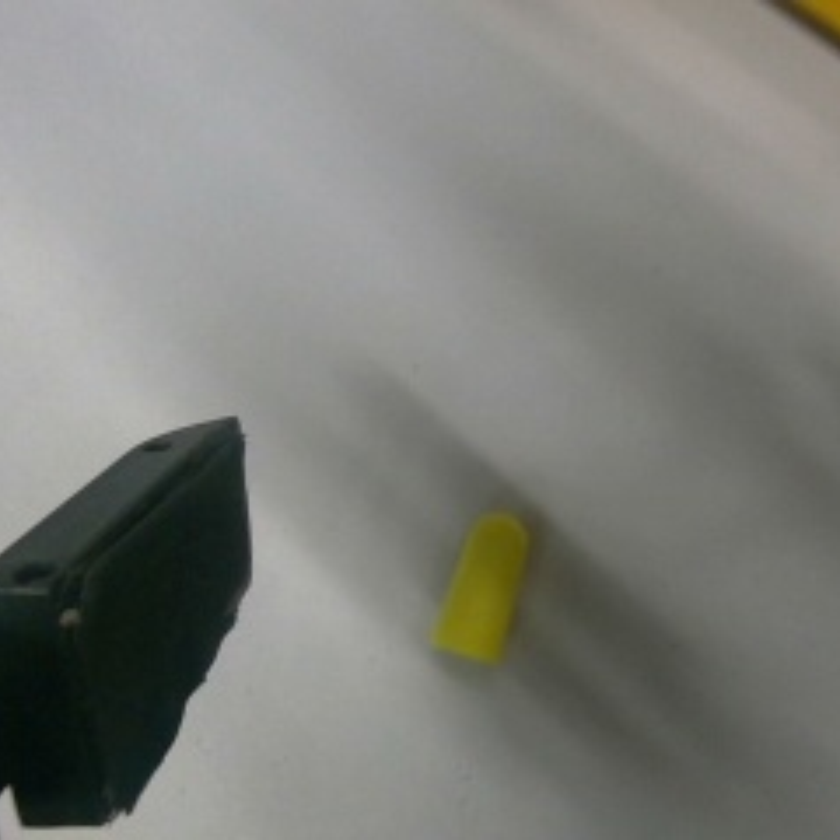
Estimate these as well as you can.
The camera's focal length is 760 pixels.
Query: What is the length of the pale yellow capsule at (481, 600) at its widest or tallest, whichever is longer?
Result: 0.024 m
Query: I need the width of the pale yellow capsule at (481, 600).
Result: 0.011 m
